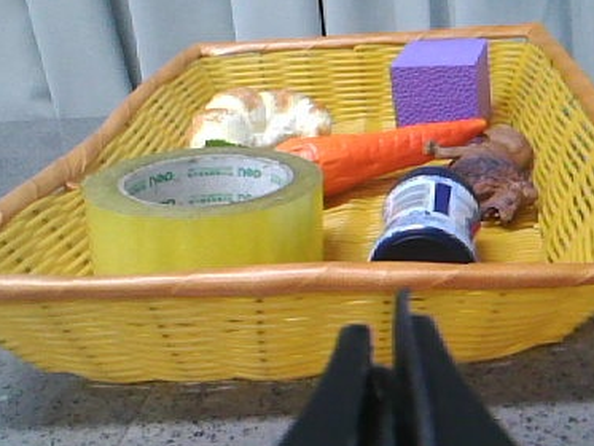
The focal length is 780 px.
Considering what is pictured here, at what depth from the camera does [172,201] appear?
1.376 ft

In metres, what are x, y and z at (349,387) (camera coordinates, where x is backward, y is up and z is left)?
(-0.093, -0.019, -0.006)

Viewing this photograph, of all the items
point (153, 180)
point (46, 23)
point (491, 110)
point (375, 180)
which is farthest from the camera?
point (46, 23)

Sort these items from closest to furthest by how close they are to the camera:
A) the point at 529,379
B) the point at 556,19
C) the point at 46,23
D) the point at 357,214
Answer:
the point at 529,379 → the point at 357,214 → the point at 556,19 → the point at 46,23

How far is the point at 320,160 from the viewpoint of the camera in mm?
474

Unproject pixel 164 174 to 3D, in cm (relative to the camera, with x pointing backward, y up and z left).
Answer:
(-41.3, 2.5, 6.8)

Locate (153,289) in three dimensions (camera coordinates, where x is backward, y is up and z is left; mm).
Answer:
(-280, -22, 49)

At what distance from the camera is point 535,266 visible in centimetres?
26.0

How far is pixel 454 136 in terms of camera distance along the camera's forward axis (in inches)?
19.29

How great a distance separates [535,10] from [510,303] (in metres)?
0.532

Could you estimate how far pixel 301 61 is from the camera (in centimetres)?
61.6

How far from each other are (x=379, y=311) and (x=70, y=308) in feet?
0.368

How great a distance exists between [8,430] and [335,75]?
37.9 centimetres

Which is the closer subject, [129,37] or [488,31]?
[488,31]

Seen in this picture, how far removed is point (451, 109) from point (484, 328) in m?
0.265

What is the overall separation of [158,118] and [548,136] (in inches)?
10.16

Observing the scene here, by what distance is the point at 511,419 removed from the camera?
0.933 ft

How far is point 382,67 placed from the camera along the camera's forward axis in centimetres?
60.8

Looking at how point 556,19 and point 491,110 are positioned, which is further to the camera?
point 556,19

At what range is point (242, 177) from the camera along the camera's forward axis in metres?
0.420

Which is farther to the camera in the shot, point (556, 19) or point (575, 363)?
point (556, 19)

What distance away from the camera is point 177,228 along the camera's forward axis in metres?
0.335

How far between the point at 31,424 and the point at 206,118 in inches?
9.94
